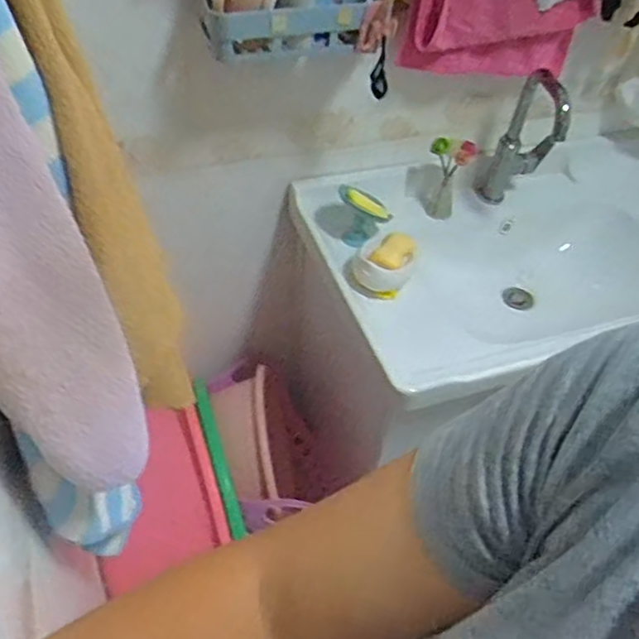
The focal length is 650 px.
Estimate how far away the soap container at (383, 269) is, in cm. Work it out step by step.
Endpoints: (349, 264), (415, 264)
Real size ≈ 10.6 cm
Size in the image = 415 - 349 = 66 px
Distance from the camera = focal length · real size / size in the image = 650 · 10.6 / 66 = 104.4 cm
